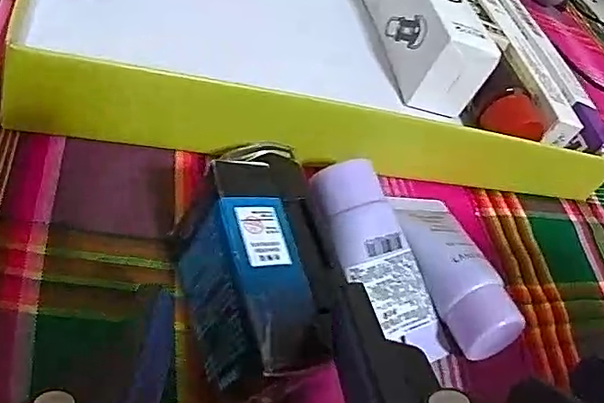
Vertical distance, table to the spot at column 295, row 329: 3.5 cm
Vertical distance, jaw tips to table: 2.2 cm
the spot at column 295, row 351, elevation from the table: 3.4 cm
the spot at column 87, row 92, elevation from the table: 2.2 cm
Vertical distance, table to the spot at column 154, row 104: 2.1 cm
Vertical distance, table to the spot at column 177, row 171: 0.0 cm
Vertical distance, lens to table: 13.5 cm
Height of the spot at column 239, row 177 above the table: 3.8 cm
